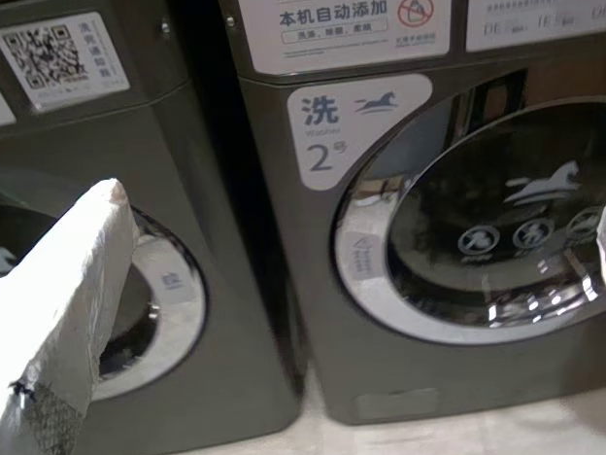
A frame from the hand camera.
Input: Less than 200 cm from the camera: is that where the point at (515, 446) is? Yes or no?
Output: Yes
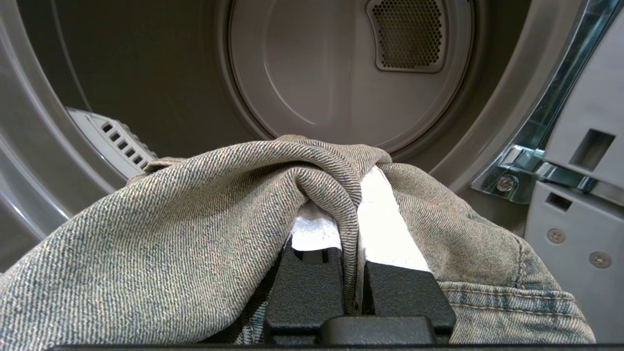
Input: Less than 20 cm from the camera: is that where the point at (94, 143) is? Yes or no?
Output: No
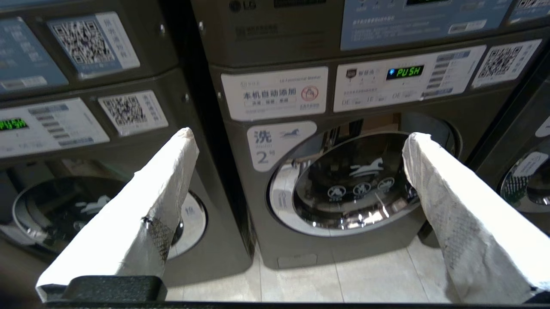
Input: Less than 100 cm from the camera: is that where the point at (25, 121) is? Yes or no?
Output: Yes
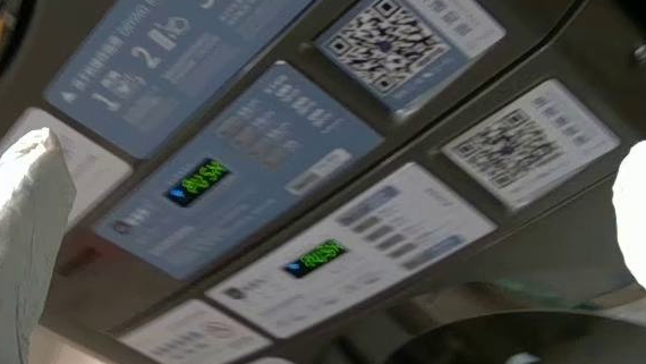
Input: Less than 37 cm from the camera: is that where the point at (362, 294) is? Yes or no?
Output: No
